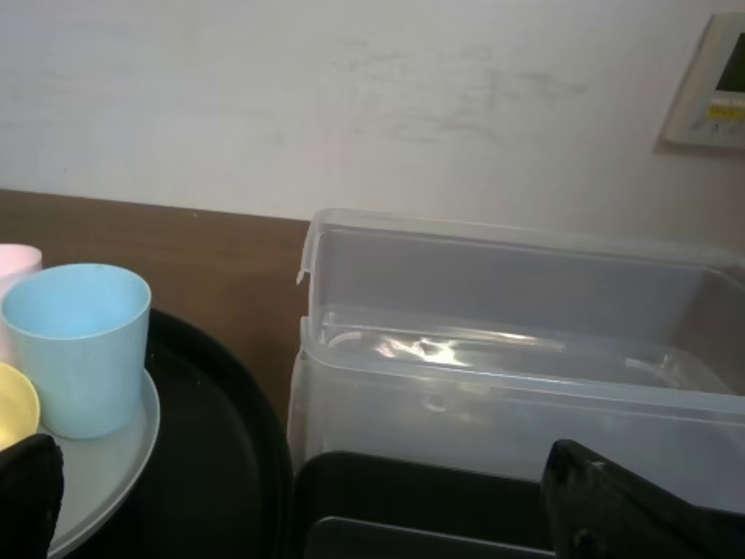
[request] Does the blue cup fall inside the right half of the frame?
[reply] no
[request] If this image were displayed normally, would the blue cup show up on the left or right half?
[reply] left
